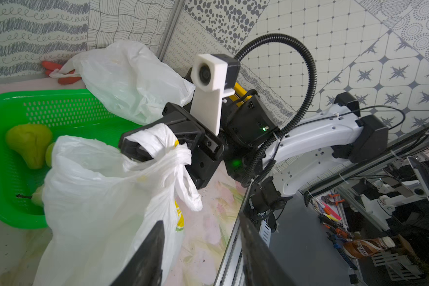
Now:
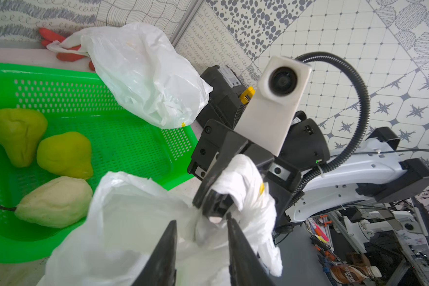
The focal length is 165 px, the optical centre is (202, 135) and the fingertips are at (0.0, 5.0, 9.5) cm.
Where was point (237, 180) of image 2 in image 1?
[148, 136]
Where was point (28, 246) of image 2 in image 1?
[39, 217]
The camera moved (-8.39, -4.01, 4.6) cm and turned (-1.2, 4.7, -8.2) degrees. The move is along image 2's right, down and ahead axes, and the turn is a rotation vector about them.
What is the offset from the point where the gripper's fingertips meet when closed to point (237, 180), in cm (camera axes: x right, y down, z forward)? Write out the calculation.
Same point in image 1: (148, 136)
Lens distortion: small
With the camera's turn undone = (148, 136) rotated by (1.2, -4.7, 8.2) degrees = (133, 124)
Disparity in x = 133 - 237 = -104 px
Pixels from centre = 133 - 202 = -69 px
Depth = (focal length * move right - pixels from centre * move ahead) / disparity = (165 * (-8.39) - (-69) * 4.6) / (-104) = (-1384.35 - (-317.4)) / (-104) = -1066.95 / (-104) = 10.3 cm
Right of the camera ≈ 2.1 cm
Down from the camera ≈ 2.6 cm
Offset = (right, down, depth) - fingertips = (2.1, 2.6, 10.3) - (0.0, 5.0, 9.5) = (2.1, -2.4, 0.8) cm
If I closed now, would that point be between the fingertips? no
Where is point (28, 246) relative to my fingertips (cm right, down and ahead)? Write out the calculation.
Same point in image 1: (39, 217)
Lens distortion: small
With the camera's turn undone = (39, 217) rotated by (1.2, -4.7, 8.2) degrees = (0, 193)
Disparity in y = 193 - 246 = -53 px
Pixels from centre = 193 - 135 = 58 px
Depth = (focal length * move down - pixels from centre * move ahead) / disparity = (165 * (-4.01) - 58 * 4.6) / (-53) = (-661.65 - 266.8) / (-53) = -928.45 / (-53) = 17.5 cm
Right of the camera ≈ -18.5 cm
Down from the camera ≈ 11.1 cm
Offset = (right, down, depth) - fingertips = (-18.5, 11.1, 17.5) - (0.0, 5.0, 9.5) = (-18.5, 6.1, 8.0) cm
If I closed now, would that point be between the fingertips? no
